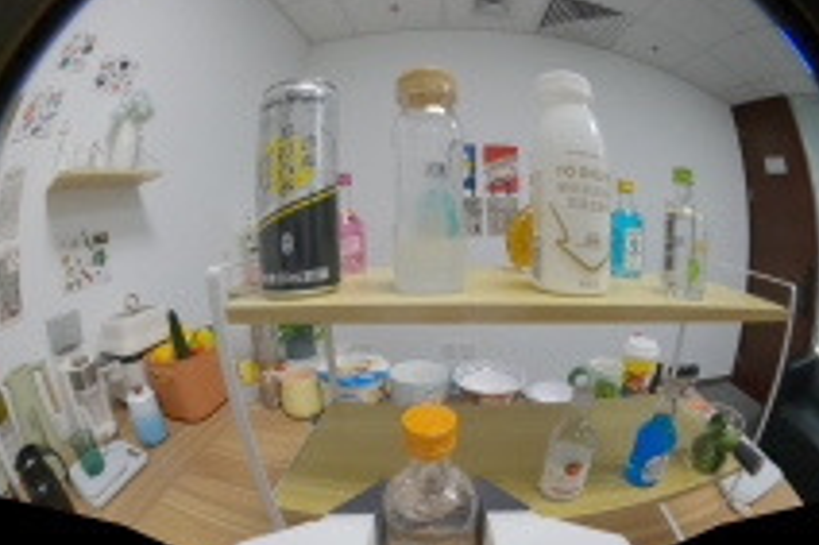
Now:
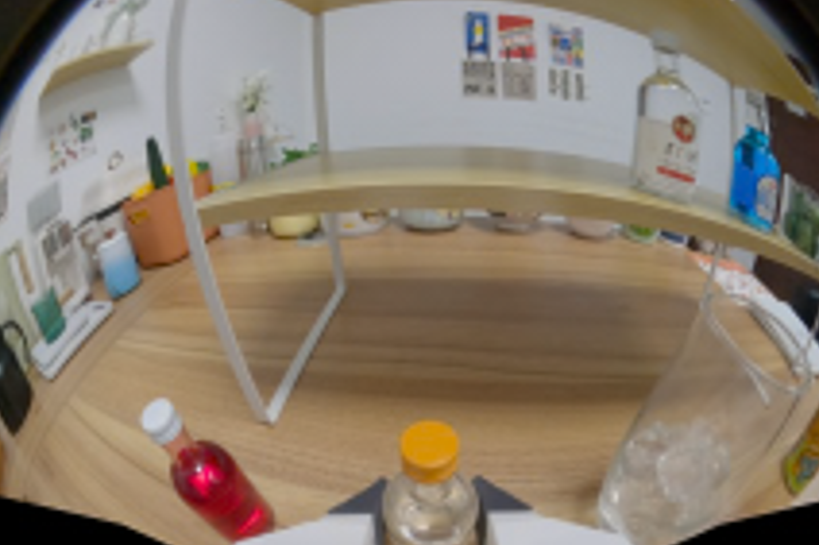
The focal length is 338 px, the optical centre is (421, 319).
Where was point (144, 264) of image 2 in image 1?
[170, 415]
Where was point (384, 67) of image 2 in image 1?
[378, 205]
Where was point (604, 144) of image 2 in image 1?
hidden
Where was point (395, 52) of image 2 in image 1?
[389, 189]
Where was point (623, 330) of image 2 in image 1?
hidden
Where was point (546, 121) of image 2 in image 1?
hidden
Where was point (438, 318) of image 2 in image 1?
hidden
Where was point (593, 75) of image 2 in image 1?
hidden
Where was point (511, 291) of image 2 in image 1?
hidden
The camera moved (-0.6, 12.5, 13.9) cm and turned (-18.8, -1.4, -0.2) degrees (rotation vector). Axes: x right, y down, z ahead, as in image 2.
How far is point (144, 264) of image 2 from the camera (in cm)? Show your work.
In image 1: (170, 415)
Lens distortion: too large to triangulate
Estimated depth ≈ 51.1 cm
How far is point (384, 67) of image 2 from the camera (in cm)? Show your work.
In image 1: (378, 205)
Lens distortion: too large to triangulate
Estimated depth ≈ 145.8 cm
